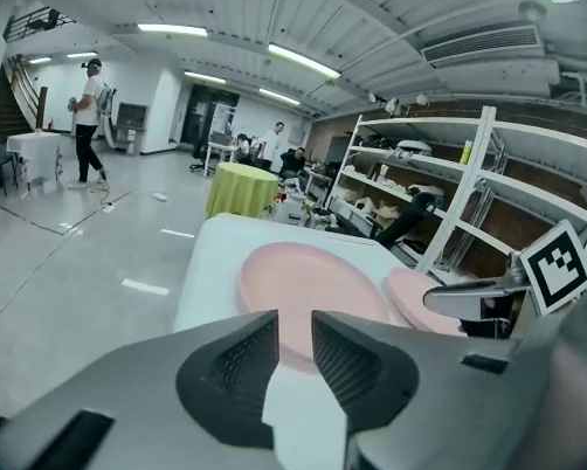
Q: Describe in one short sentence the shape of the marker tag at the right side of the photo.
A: The marker tag is a flat square, tilted at an angle.
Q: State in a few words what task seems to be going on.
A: Handling plates on a table
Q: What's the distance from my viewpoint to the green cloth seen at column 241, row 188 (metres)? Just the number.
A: 1.43
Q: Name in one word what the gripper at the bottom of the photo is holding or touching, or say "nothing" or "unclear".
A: Unclear
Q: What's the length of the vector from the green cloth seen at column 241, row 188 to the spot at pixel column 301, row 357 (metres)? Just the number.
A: 1.42
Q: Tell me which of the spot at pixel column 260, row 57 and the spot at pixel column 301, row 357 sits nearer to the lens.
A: spot at pixel column 301, row 357
